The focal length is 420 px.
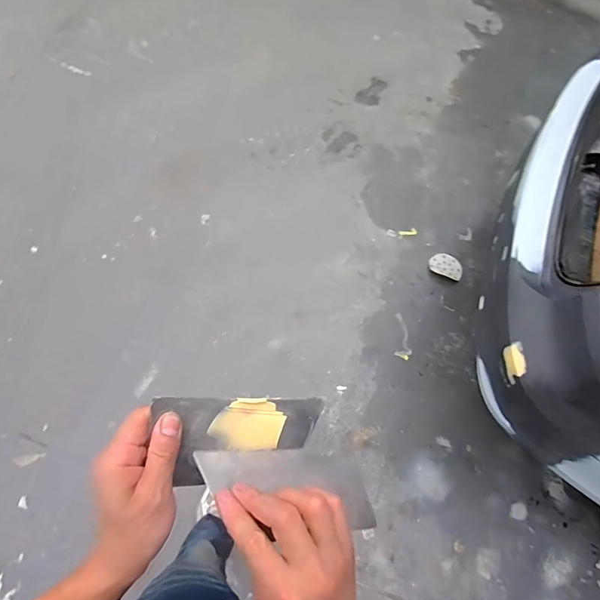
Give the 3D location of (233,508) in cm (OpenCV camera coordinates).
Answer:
(-4.8, 15.1, 29.1)

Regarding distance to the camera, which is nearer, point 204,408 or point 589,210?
point 204,408

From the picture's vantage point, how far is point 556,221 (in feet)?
3.683

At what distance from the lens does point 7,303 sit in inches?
64.37

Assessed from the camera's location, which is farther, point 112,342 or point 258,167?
point 258,167

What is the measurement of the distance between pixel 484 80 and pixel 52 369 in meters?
2.410

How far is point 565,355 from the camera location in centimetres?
89.5

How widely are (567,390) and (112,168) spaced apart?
81.66 inches

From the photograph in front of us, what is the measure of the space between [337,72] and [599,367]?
1997mm

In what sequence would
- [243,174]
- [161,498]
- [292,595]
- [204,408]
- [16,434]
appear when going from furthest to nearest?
[243,174], [16,434], [204,408], [161,498], [292,595]

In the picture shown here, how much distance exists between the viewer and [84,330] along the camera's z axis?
62.51 inches

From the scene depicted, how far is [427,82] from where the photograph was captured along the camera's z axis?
2.298m

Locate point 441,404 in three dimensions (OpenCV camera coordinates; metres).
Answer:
(0.524, 0.392, 1.525)

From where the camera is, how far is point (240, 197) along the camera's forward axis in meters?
1.941

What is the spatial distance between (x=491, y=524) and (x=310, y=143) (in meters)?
1.741

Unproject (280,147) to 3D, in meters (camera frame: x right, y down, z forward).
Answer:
(-0.089, -0.698, 2.060)

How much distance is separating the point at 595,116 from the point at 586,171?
0.203m

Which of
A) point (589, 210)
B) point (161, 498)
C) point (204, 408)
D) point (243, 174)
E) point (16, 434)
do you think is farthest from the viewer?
point (243, 174)

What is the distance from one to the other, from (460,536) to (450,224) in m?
1.254

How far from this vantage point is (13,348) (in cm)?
155.2

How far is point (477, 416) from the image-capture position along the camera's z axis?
151.3 centimetres

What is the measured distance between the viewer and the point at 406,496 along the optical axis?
4.545 ft

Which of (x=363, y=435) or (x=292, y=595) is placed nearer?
(x=292, y=595)
